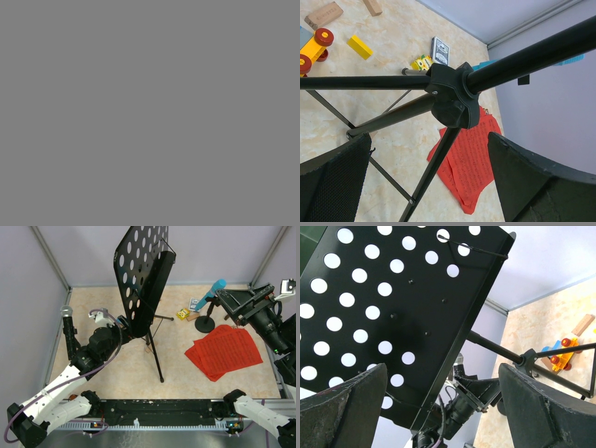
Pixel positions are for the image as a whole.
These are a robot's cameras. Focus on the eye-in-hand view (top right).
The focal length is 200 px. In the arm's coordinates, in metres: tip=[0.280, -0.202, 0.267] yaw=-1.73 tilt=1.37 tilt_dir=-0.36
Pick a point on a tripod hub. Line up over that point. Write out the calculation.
Tripod hub: pixel (455, 95)
Going straight down, the gripper lands at: (320, 169)
Gap right in the image ≈ 0.013 m
Gap up in the image ≈ 0.033 m
Image right, in the arm's axes = (cos(yaw), sin(yaw)) = (cos(-1.73), sin(-1.73)) = (-0.159, -0.987)
Image up, in the arm's axes = (-sin(yaw), cos(yaw)) = (0.987, -0.159)
Move = gap right · image right + gap up · image up = 0.013 · (-0.159, -0.987) + 0.033 · (0.987, -0.159) = (0.031, -0.018) m
Goal = tip + move = (0.280, -0.202) + (0.031, -0.018) = (0.311, -0.220) m
Length of the move = √(0.031² + (-0.018)²) = 0.036 m
Lined up to begin with (within 0.02 m)? 0.036 ≥ 0.02, so no
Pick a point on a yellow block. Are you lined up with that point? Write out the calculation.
Yellow block: pixel (359, 47)
Going straight down, the gripper lands at: (320, 169)
Gap right in the image ≈ 0.016 m
Gap up in the image ≈ 0.239 m
Image right, in the arm's axes = (cos(yaw), sin(yaw)) = (cos(-1.73), sin(-1.73)) = (-0.159, -0.987)
Image up, in the arm's axes = (-sin(yaw), cos(yaw)) = (0.987, -0.159)
Move = gap right · image right + gap up · image up = 0.016 · (-0.159, -0.987) + 0.239 · (0.987, -0.159) = (0.233, -0.054) m
Goal = tip + move = (0.280, -0.202) + (0.233, -0.054) = (0.513, -0.256) m
Length of the move = √(0.233² + (-0.054)²) = 0.239 m
Lined up (within 0.02 m)? 0.239 ≥ 0.02, so no
